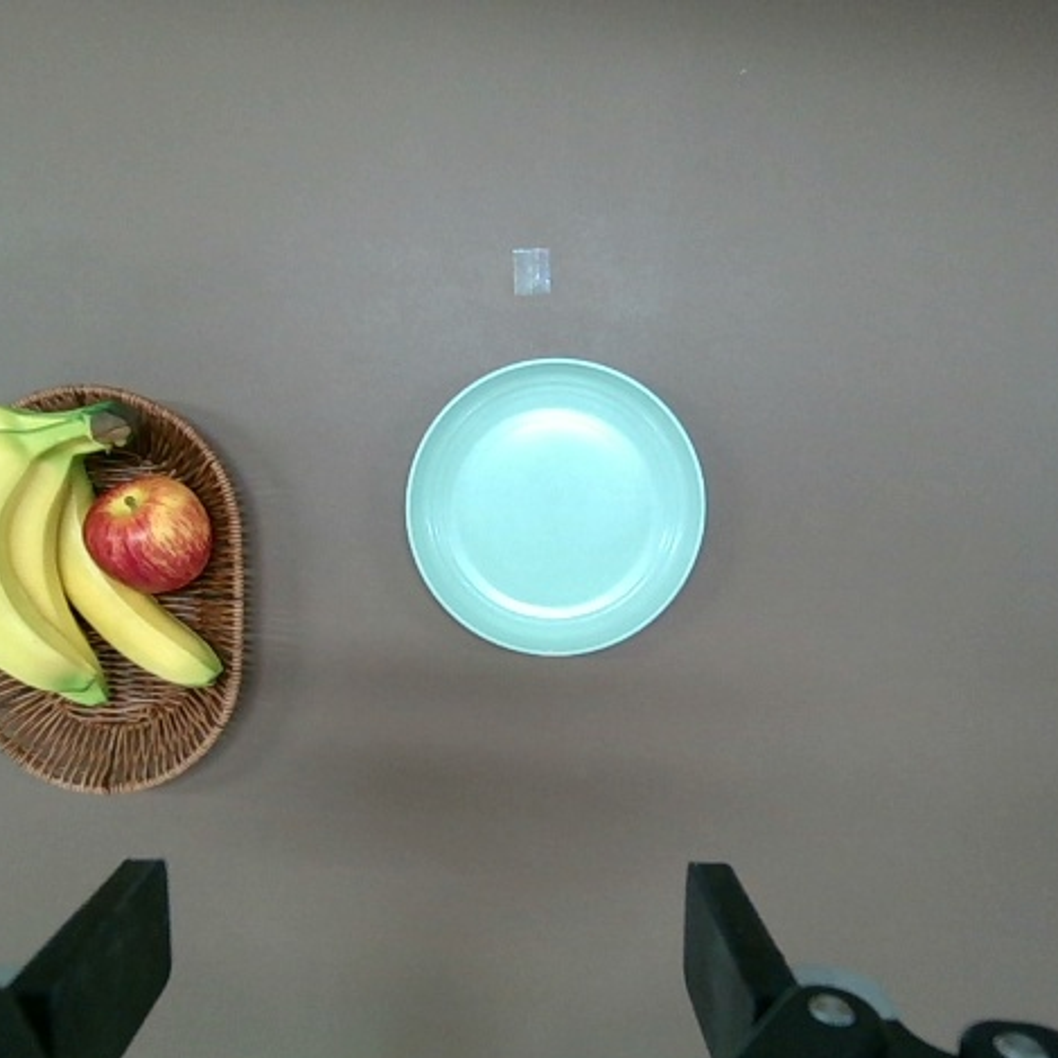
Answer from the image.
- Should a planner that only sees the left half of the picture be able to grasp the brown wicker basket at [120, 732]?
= yes
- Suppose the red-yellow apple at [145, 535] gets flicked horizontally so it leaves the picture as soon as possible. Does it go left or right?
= left
